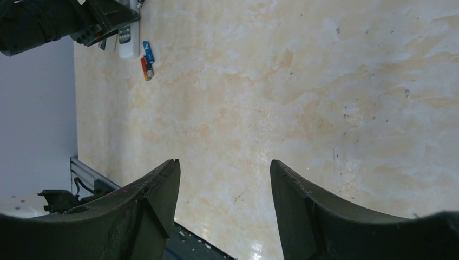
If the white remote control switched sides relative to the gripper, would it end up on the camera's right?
yes
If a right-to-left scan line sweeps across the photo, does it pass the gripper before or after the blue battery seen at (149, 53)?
before
